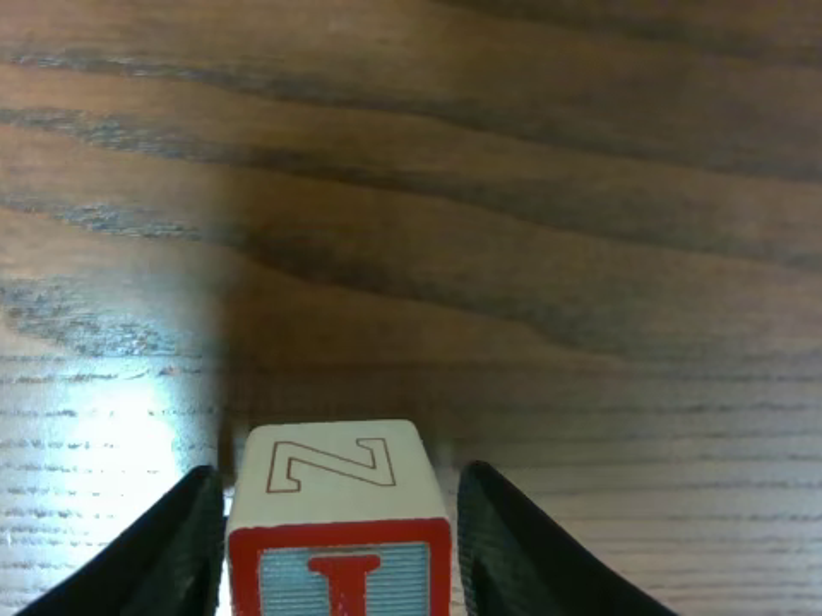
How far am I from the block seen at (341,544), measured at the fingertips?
2.3 cm
